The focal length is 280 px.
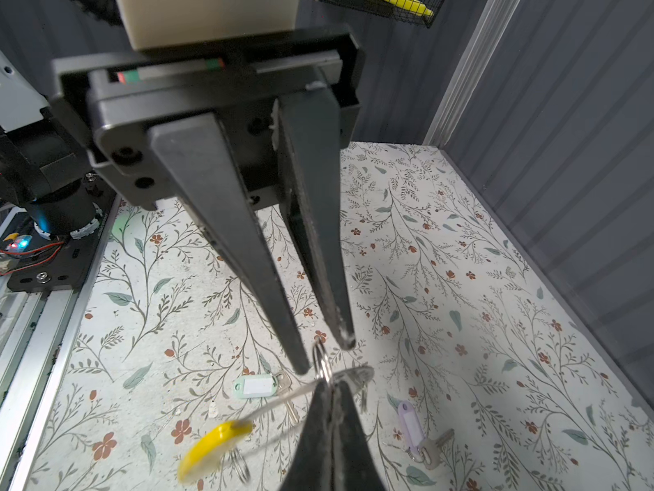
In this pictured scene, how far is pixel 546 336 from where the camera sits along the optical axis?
1.406ft

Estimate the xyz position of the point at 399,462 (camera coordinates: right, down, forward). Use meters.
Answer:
(0.078, 0.214, 0.294)

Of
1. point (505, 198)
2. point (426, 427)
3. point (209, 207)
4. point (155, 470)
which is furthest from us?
point (505, 198)

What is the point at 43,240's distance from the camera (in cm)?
36.8

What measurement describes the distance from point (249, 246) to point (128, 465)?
29.7cm

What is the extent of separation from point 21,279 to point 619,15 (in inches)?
35.24

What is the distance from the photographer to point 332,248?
92 mm

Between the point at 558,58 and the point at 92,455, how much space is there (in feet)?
2.78

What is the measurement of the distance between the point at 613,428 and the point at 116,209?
75.4cm

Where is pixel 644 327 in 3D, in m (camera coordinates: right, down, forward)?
(0.479, 0.115, 0.407)

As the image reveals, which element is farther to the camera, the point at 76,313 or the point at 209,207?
the point at 76,313

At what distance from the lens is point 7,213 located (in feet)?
1.30

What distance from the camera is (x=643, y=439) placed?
354 millimetres

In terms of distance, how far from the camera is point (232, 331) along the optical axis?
34.7 cm

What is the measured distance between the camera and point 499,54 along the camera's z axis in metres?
0.61

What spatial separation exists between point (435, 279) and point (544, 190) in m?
0.30

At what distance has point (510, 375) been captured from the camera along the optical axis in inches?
14.82

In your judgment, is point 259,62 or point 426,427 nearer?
point 259,62

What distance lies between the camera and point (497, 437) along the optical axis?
0.33 m

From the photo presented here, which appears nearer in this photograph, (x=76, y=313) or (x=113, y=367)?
(x=113, y=367)

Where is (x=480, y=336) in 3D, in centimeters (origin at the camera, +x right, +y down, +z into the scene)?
(22.8, 12.6, 40.6)

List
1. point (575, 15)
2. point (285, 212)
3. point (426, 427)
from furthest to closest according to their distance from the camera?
point (575, 15) > point (426, 427) > point (285, 212)

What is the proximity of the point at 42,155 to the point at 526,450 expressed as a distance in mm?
619
